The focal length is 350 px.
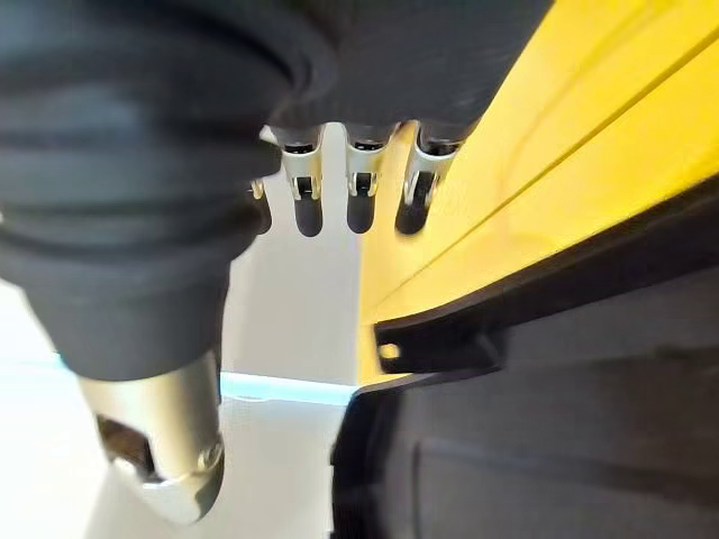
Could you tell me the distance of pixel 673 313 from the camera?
0.340 feet

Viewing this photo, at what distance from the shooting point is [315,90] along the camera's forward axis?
0.067 metres

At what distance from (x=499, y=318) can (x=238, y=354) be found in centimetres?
53.5

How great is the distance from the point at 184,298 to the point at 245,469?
0.575 meters

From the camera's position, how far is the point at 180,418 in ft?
0.280

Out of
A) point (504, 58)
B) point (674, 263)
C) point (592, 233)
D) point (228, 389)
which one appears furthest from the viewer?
point (228, 389)

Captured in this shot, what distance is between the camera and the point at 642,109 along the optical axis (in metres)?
0.126

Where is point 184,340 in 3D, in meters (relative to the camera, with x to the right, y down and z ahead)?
(-0.032, 0.011, 0.072)

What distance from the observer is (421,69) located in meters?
0.071

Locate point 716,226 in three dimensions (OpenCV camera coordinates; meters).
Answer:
(0.094, -0.015, 0.088)

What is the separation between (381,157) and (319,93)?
0.072 metres

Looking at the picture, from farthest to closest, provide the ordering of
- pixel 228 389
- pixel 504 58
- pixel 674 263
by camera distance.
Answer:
pixel 228 389 > pixel 674 263 > pixel 504 58

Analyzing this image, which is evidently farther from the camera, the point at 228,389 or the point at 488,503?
the point at 228,389

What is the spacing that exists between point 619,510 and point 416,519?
10.2 cm

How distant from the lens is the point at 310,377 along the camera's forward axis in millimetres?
613

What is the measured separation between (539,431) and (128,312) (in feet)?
0.470

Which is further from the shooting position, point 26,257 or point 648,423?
point 648,423

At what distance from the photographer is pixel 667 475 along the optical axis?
10.2 centimetres

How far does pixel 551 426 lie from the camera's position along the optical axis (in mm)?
132

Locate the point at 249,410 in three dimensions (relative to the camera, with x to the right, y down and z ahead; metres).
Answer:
(-0.153, 0.205, 0.587)

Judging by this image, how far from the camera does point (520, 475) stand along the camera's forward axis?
14.1 cm

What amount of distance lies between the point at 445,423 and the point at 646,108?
0.495ft

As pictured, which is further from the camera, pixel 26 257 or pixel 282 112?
pixel 282 112
